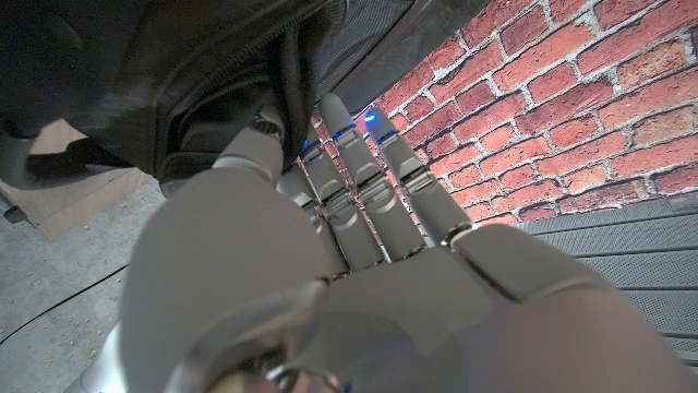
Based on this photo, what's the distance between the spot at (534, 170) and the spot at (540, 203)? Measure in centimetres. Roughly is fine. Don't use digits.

Eleven centimetres.

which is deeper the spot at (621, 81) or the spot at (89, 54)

The spot at (621, 81).

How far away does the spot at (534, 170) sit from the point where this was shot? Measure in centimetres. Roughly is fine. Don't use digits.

Seventy-one centimetres.

